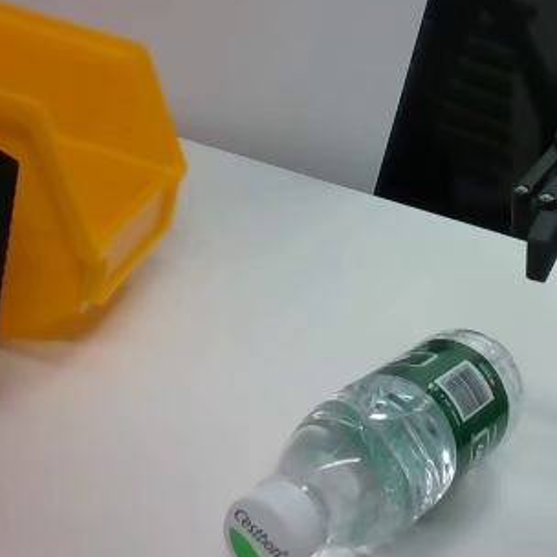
- the bottle seen at 374,458 grasp width (meters): 0.058
- the bottle seen at 374,458 distance to camera (meters): 0.432
- the yellow bin seen at 61,94 to the bottle seen at 374,458 dist (meters): 0.283
